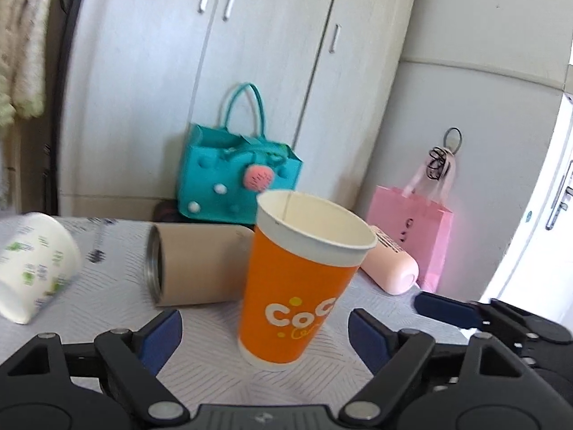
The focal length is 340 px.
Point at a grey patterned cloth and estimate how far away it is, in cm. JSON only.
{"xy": [196, 382], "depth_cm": 23.2}
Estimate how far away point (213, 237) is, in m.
0.294
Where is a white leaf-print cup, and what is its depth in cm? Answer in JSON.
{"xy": [41, 256], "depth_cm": 22.8}
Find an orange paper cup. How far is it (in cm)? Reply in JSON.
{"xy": [311, 244], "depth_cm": 20.1}
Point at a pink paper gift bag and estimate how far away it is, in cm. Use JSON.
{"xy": [418, 222], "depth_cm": 89.9}
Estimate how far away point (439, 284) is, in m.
0.880
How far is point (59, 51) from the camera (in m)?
0.724
